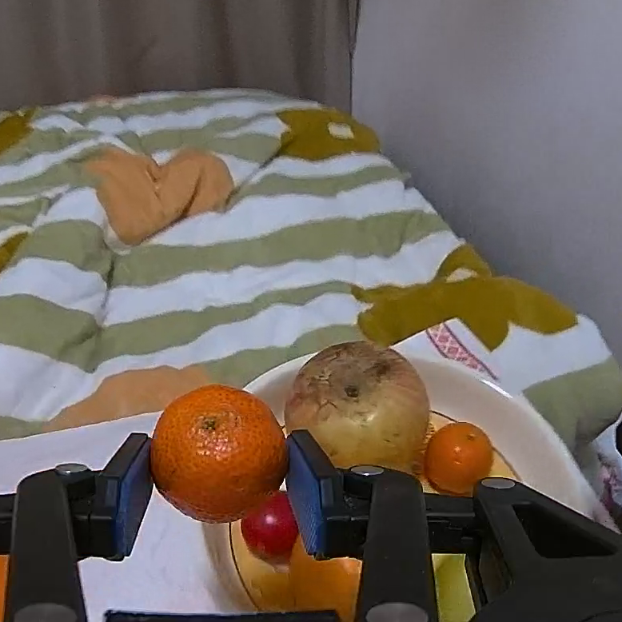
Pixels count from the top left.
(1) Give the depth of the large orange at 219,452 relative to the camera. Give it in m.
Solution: Roughly 0.133 m from the viewpoint.
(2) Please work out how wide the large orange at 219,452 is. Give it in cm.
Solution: Approximately 3.3 cm.
